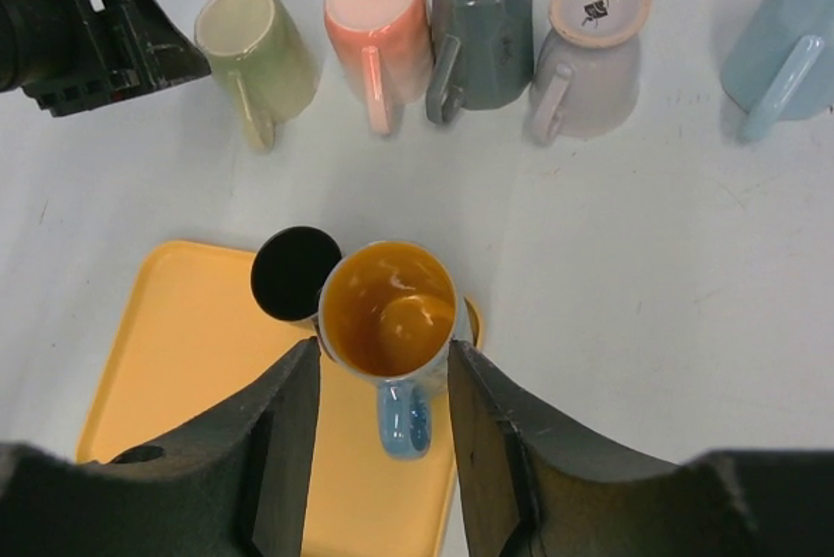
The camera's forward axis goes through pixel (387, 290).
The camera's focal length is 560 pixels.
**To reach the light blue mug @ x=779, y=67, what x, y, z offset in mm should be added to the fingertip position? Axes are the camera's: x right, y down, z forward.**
(269, -169, 224)

